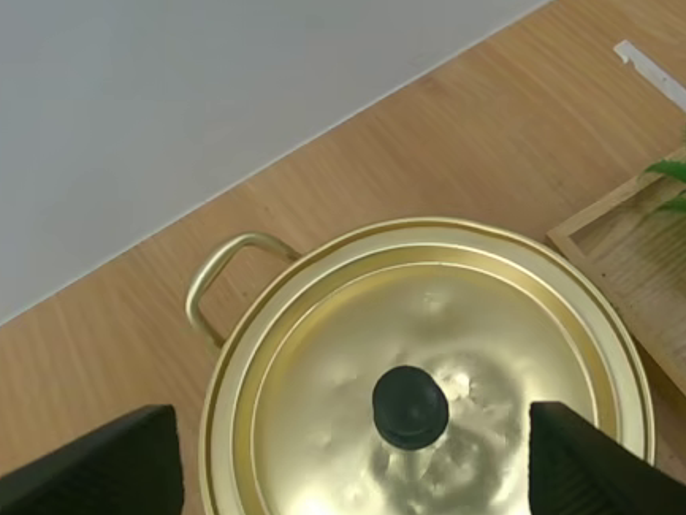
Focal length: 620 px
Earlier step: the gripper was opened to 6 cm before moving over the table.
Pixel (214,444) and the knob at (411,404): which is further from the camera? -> pixel (214,444)
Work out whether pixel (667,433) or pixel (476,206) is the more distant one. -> pixel (476,206)
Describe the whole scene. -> A shiny gold-coloured pot with a dark-knobbed lid sits on a wood-grain surface, between two black gripper fingers. Part of a wooden tray with some green leaves shows at the right edge, with a thin white strip above it. A plain grey area fills the upper left.
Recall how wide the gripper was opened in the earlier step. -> The gripper was opened to 6 cm.
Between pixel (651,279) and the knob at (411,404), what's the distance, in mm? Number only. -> 164
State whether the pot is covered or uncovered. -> Covered
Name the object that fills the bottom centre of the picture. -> It is a gold-coloured metal pot with its lid on.
